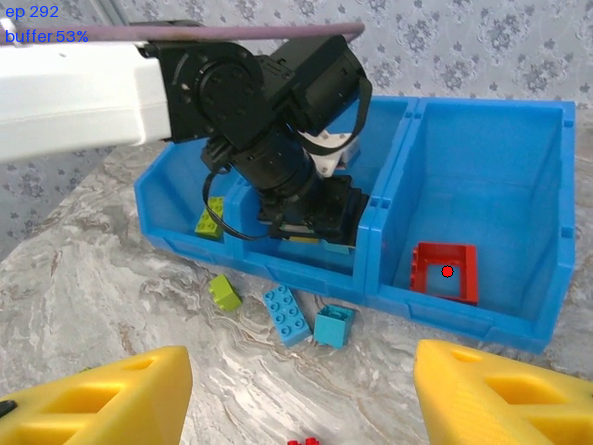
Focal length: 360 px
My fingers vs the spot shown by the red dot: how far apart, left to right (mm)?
163 millimeters right, roughly.

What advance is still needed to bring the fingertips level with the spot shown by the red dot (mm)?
I'd say 263 millimeters.

